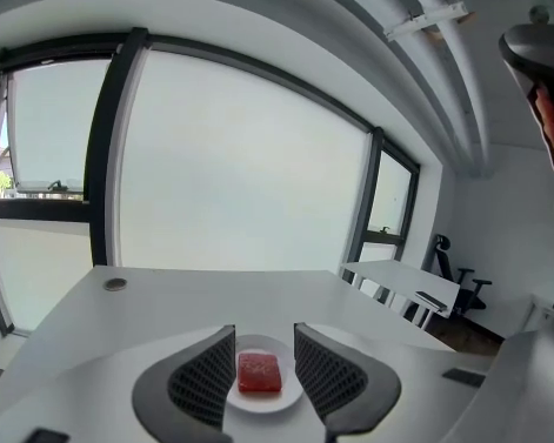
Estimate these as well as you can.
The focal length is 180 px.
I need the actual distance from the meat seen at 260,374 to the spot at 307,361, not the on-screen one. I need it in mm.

183 millimetres.

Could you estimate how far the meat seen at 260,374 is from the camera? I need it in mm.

193 millimetres.

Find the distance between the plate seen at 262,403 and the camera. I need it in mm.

160 millimetres.

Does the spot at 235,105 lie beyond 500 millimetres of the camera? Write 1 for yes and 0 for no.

1

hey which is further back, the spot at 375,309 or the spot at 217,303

The spot at 375,309.

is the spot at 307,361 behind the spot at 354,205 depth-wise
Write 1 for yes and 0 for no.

0

